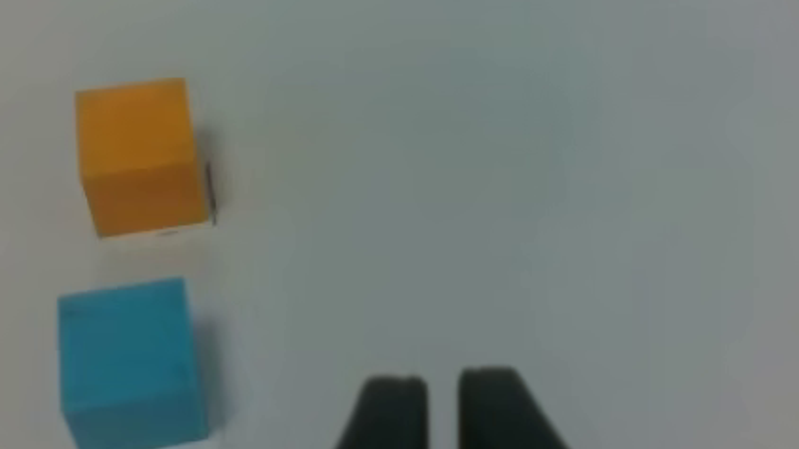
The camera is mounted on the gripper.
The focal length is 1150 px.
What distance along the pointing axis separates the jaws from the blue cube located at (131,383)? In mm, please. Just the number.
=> 205
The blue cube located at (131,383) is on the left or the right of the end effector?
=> left
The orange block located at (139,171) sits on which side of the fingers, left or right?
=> left
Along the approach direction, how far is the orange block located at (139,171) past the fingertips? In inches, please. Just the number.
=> 10.9
